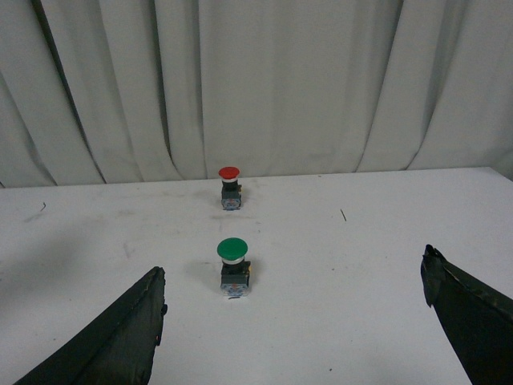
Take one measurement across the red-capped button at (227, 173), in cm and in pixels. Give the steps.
Real span ~ 3.6 cm
Edge pixels: (219, 173), (239, 173)
Span in the image = 239 - 219 = 20 px
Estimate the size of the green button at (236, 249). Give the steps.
Real span ~ 3.6 cm
Edge pixels: (217, 249), (247, 249)
Span in the image = 247 - 217 = 30 px
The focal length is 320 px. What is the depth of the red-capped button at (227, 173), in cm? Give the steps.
Distance = focal length * real span / span in the image = 320 * 3.6 / 20 = 57.6 cm
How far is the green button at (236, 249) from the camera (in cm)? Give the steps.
Distance = focal length * real span / span in the image = 320 * 3.6 / 30 = 38.4 cm
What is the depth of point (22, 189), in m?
0.70
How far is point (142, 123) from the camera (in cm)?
61.0
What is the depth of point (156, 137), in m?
0.63
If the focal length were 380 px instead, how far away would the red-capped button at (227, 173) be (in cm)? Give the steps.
Distance = focal length * real span / span in the image = 380 * 3.6 / 20 = 68.4 cm
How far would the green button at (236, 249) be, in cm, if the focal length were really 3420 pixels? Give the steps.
Distance = focal length * real span / span in the image = 3420 * 3.6 / 30 = 410.4 cm
